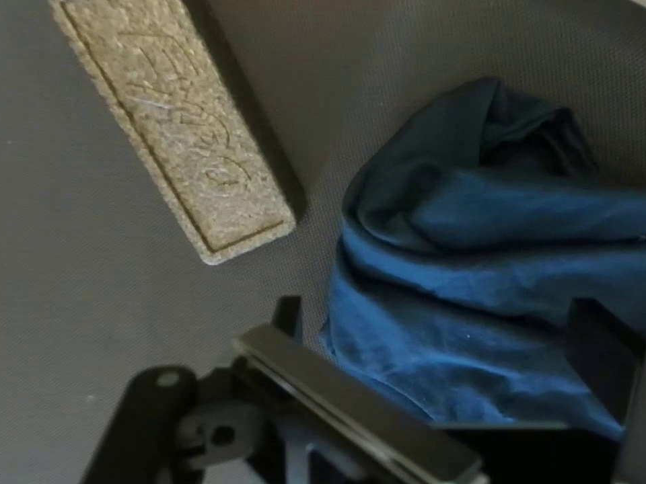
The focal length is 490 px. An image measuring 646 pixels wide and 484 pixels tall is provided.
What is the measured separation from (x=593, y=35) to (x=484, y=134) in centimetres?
5.8

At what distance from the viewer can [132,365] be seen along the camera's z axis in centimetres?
29.3

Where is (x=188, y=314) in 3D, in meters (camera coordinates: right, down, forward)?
(-0.075, 0.040, 0.277)

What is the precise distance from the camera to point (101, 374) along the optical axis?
0.976ft

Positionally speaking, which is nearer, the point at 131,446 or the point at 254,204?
the point at 131,446

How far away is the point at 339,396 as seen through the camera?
9.0 centimetres

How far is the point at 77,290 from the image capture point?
28.1cm

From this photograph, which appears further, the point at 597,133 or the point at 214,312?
the point at 214,312

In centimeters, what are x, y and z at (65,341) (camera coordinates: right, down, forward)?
(-15.0, 5.8, 29.3)

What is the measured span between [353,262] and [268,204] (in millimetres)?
44

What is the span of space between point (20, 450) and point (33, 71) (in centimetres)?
23.8

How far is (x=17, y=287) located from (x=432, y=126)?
9.60 inches

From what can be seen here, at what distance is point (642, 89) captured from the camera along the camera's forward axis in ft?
0.65

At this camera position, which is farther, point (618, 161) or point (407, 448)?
point (618, 161)

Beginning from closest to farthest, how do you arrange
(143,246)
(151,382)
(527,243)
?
(151,382)
(527,243)
(143,246)

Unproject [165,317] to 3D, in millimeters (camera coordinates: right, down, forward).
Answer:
(-88, 42, 280)

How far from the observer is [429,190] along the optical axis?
0.20 metres

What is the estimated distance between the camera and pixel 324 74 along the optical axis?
0.693ft

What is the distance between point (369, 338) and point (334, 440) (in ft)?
0.41

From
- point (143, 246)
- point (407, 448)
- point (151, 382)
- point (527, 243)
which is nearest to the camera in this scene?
point (407, 448)

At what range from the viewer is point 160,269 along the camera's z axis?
0.887 feet

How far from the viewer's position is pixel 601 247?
0.19m

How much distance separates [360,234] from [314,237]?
5.5 cm
